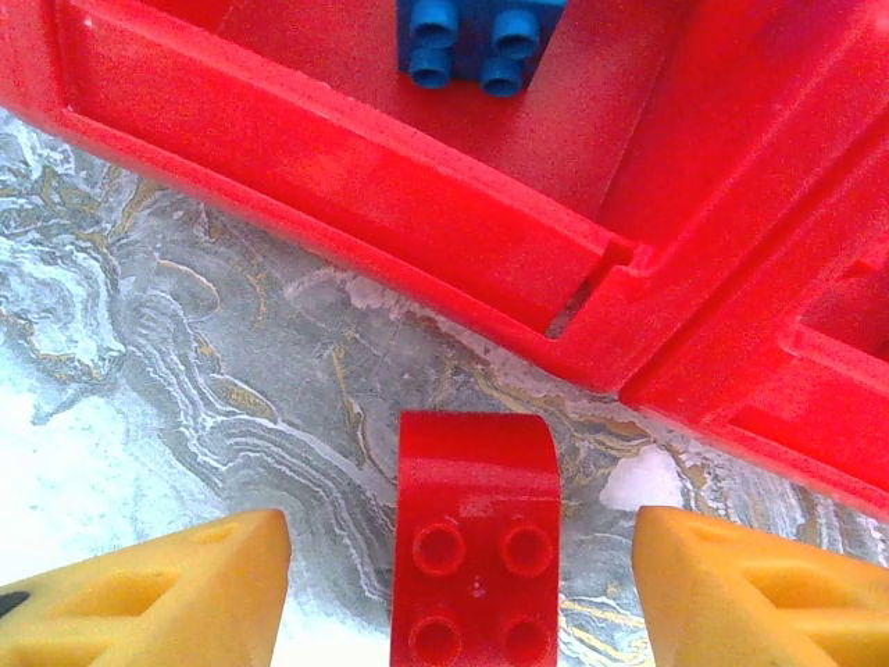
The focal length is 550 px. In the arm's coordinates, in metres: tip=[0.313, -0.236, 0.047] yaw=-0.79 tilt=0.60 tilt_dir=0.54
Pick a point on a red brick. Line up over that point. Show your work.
Red brick: pixel (478, 542)
Where the gripper would land: (458, 539)
Error right in the image: about 0.002 m
Error up in the image: about 0.001 m
Image right, in the arm's axes = (cos(yaw), sin(yaw)) = (cos(-0.79), sin(-0.79)) = (0.704, -0.710)
Image up, in the arm's axes = (-sin(yaw), cos(yaw)) = (0.710, 0.704)
Move = error right * image right + error up * image up = 0.002 * (0.704, -0.710) + 0.001 * (0.710, 0.704) = (0.002, -0.001) m
Goal = tip + move = (0.313, -0.236) + (0.002, -0.001) = (0.315, -0.237) m
Distance to move = sqrt(0.002^2 + (-0.001)^2) = 0.002 m
Lined up to begin with (within 0.02 m)? 0.002 < 0.02, so yes
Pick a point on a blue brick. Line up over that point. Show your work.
Blue brick: pixel (479, 35)
Where the gripper would land: (458, 539)
Error right in the image: about 0.005 m
Error up in the image: about 0.098 m
Image right, in the arm's axes = (cos(yaw), sin(yaw)) = (cos(-0.79), sin(-0.79)) = (0.704, -0.710)
Image up, in the arm's axes = (-sin(yaw), cos(yaw)) = (0.710, 0.704)
Move = error right * image right + error up * image up = 0.005 * (0.704, -0.710) + 0.098 * (0.710, 0.704) = (0.073, 0.065) m
Goal = tip + move = (0.313, -0.236) + (0.073, 0.065) = (0.386, -0.171) m
Distance to move = sqrt(0.073^2 + 0.065^2) = 0.098 m
Lined up to begin with (within 0.02 m)? 0.098 >= 0.02, so no
